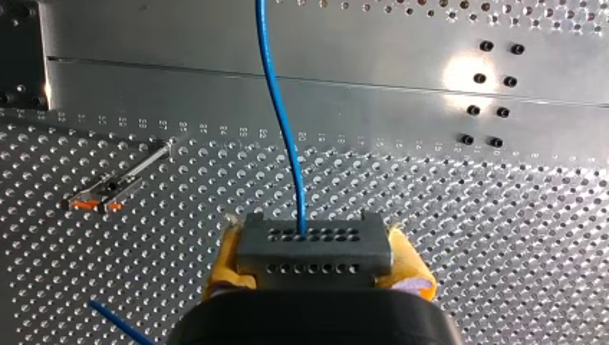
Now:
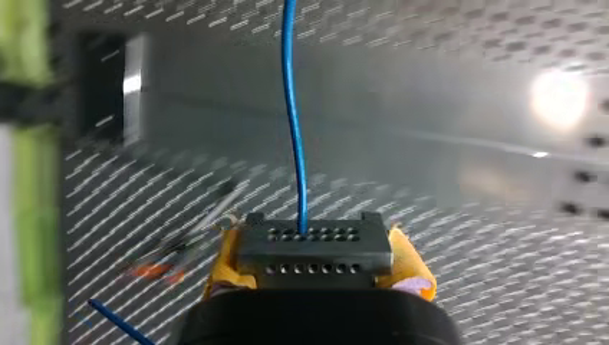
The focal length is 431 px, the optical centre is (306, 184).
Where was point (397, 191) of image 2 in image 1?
[315, 138]
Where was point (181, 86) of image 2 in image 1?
[95, 50]
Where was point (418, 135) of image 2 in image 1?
[329, 84]
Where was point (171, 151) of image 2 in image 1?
[90, 117]
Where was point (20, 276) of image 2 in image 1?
out of view
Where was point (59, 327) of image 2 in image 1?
out of view
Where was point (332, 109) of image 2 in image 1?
[248, 64]
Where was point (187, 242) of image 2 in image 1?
[114, 190]
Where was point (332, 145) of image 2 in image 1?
[251, 99]
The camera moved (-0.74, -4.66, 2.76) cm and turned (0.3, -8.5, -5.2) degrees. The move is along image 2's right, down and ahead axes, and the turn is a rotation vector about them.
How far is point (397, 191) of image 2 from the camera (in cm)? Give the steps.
Same point in image 1: (315, 138)
Lens distortion: small
Without the rotation = (315, 138) rotated by (-0.3, 8.5, 5.2) degrees = (384, 144)
Shift in y = 144 − 191 = -47 px
Pixels from centre = 144 − 184 = -40 px
Depth = (focal length × move down − pixels from centre × move ahead) ÷ shift = (431 × (-4.66) − (-40) × 2.76) ÷ (-47) = (-2008.46 − (-110.4)) ÷ (-47) = -1898.06 ÷ (-47) = 40.4 cm
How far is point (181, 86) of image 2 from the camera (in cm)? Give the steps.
Same point in image 1: (95, 50)
Lens distortion: small
Without the rotation = (95, 50) rotated by (-0.3, 8.5, 5.2) degrees = (181, 45)
Shift in y = 45 − 86 = -41 px
Pixels from centre = 45 − 184 = -139 px
Depth = (focal length × move down − pixels from centre × move ahead) ÷ shift = (431 × (-4.66) − (-139) × 2.76) ÷ (-41) = (-2008.46 − (-383.64)) ÷ (-41) = -1624.82 ÷ (-41) = 39.6 cm
